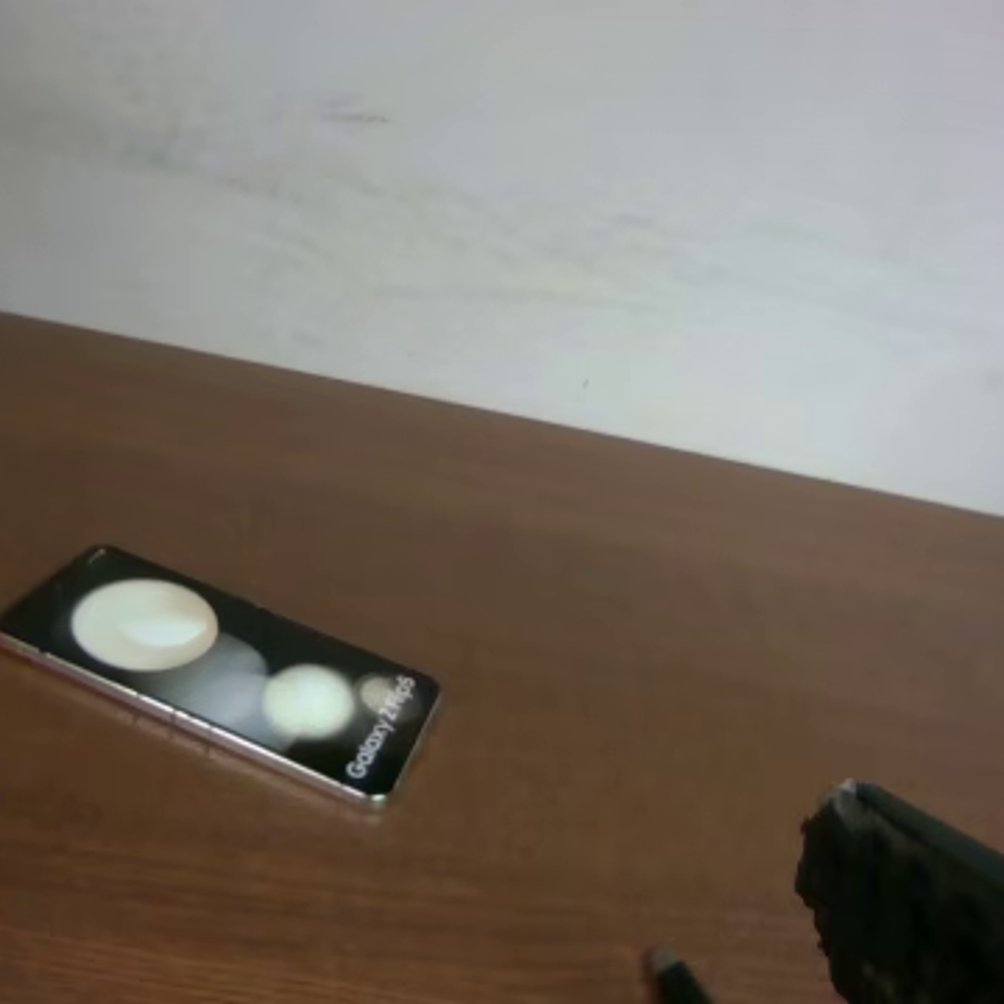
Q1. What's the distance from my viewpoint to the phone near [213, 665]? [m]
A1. 0.350 metres

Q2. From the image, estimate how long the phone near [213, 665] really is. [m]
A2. 0.166 metres

